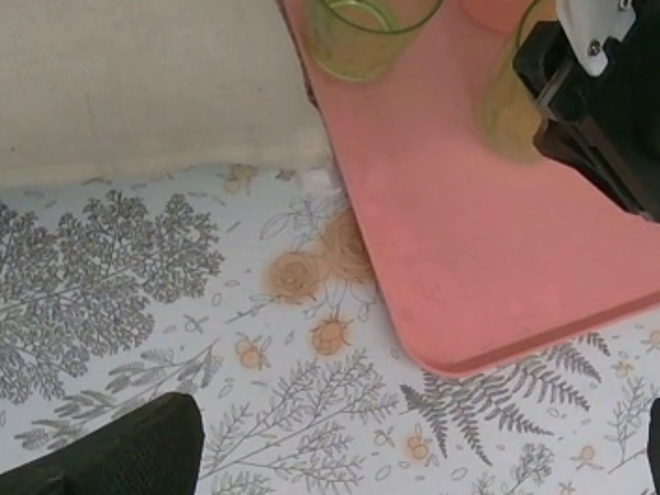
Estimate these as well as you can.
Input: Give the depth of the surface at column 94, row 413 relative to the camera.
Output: I'd estimate 39.0 centimeters.
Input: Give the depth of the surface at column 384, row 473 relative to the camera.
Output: I'd estimate 40.4 centimeters.
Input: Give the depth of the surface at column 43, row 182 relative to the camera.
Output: I'd estimate 34.2 centimeters.
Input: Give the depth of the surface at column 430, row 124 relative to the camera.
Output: I'd estimate 45.1 centimeters.
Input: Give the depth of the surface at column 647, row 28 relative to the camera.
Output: I'd estimate 25.7 centimeters.
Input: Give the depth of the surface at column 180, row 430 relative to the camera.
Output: I'd estimate 13.8 centimeters.
